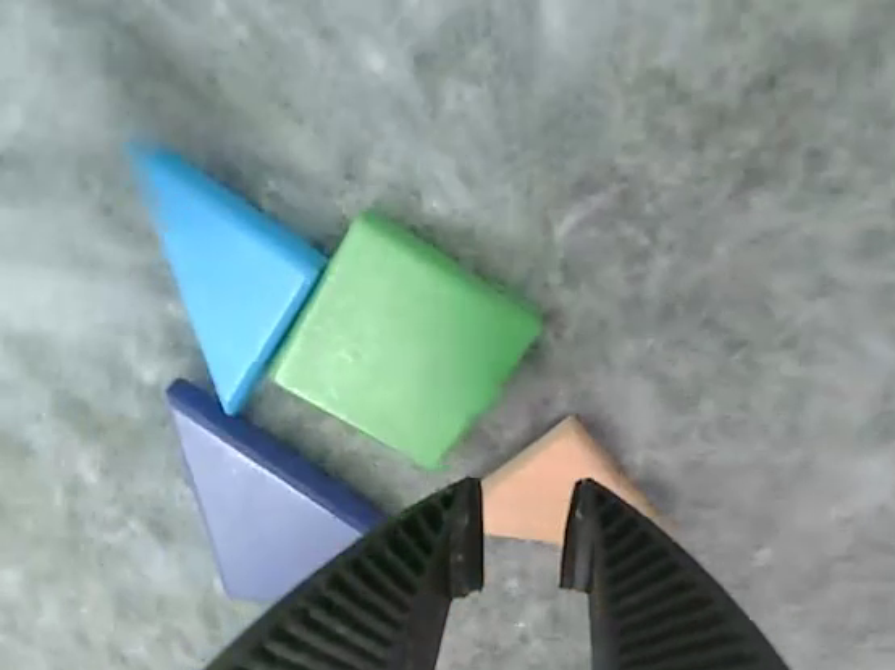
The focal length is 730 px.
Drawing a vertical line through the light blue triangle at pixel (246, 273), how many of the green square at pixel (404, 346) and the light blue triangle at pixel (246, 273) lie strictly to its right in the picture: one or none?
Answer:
one
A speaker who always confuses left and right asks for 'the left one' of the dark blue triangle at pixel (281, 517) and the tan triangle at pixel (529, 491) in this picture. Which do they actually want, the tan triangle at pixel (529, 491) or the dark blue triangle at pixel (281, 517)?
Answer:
the tan triangle
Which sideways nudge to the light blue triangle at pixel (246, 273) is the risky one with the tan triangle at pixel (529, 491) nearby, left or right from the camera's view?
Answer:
right
